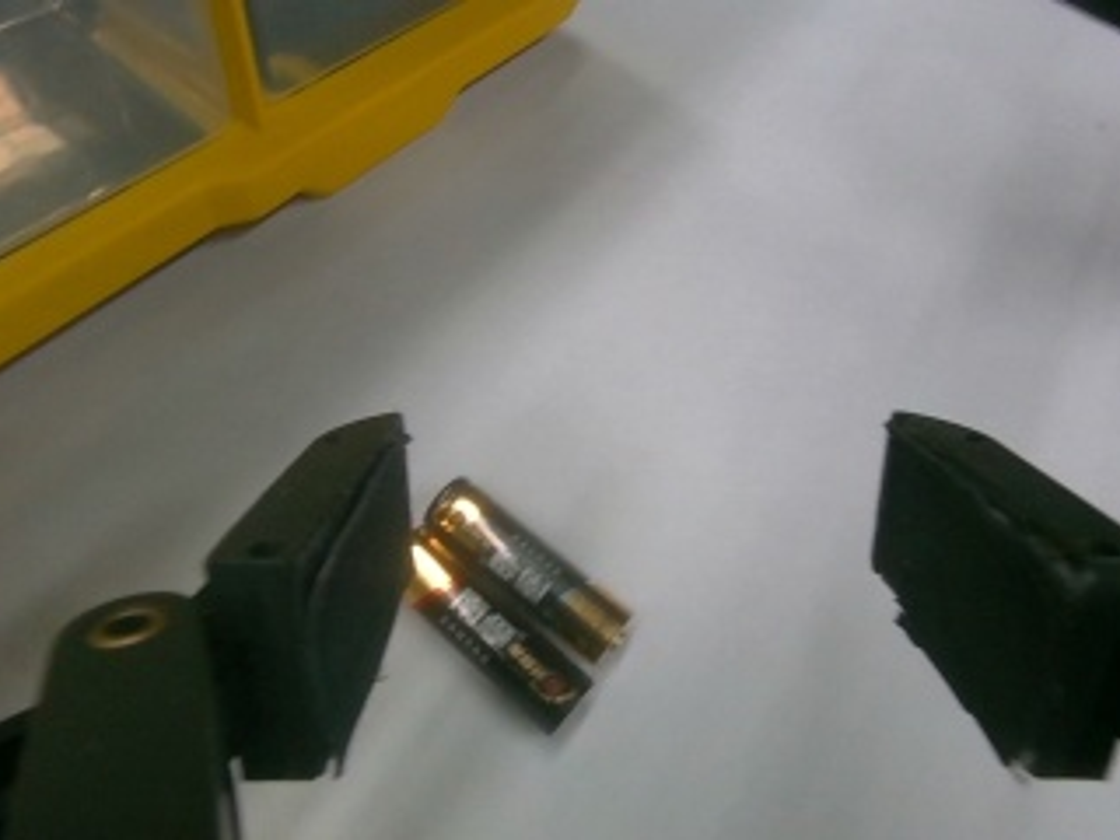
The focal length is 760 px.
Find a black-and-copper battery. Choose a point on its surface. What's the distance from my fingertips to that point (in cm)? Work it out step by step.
Where the fingertips would meet: pixel (635, 470), depth ~ 11.4 cm
Black-and-copper battery: pixel (505, 558), depth ~ 15.9 cm
Ahead = object depth - fingertip depth = 15.9 - 11.4 = 4.5 cm
Right of the fingertips ~ -2.3 cm
Down from the fingertips ~ 2.1 cm
Straight-line distance = sqrt(ahead**2 + right**2 + down**2) = sqrt(4.5**2 + (-2.3)**2 + 2.1**2) = 5.5 cm
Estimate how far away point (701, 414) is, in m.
0.202
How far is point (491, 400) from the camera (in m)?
0.193
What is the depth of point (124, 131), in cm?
17.1
